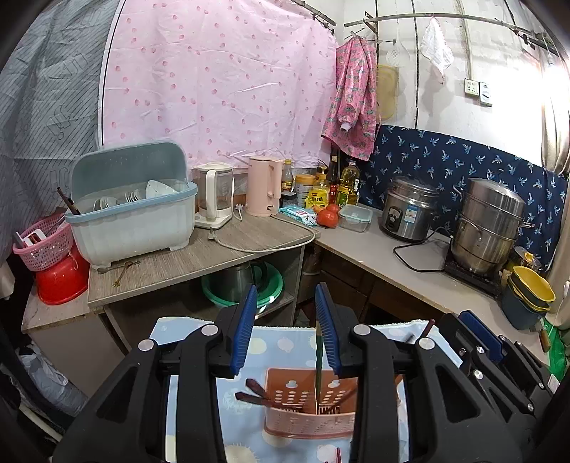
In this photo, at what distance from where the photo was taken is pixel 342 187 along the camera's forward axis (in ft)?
3.65

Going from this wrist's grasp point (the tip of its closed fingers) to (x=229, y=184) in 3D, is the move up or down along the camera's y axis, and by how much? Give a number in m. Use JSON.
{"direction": "up", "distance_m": 0.210}

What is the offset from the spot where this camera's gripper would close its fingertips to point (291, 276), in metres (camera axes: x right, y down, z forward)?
(0.026, 0.165, 0.836)

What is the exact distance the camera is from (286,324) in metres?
1.05

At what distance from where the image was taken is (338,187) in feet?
3.79

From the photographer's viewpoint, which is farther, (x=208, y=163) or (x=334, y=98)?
(x=334, y=98)

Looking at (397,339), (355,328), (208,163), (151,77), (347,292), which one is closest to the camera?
(355,328)

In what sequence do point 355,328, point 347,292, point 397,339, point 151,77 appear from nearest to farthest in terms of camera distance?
point 355,328 → point 397,339 → point 151,77 → point 347,292

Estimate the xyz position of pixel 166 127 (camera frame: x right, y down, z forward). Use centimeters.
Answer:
(-42.6, -37.3, 63.9)

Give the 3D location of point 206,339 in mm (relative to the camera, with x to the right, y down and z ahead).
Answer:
(-29, 40, 71)

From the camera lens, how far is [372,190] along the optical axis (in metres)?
1.29

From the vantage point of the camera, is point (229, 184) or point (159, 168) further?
point (229, 184)

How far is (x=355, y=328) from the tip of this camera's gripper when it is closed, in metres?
0.06

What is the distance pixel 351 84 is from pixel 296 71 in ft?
1.00

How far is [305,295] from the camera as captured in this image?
1.10 meters

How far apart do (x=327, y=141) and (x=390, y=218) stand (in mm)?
600

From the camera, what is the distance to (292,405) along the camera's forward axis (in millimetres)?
276

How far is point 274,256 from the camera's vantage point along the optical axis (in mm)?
1000

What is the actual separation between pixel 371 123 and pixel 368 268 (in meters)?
0.84

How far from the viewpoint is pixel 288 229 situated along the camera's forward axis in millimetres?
842

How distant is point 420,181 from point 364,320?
687mm

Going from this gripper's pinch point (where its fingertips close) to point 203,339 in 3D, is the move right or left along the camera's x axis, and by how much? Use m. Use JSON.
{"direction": "left", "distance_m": 0.030}

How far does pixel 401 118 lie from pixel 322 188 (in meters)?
0.70

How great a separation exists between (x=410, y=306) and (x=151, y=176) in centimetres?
101.2

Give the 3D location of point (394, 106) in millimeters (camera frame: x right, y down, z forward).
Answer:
(660, -757, 1052)

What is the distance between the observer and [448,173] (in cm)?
85.4

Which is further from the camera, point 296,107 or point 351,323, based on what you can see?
point 296,107
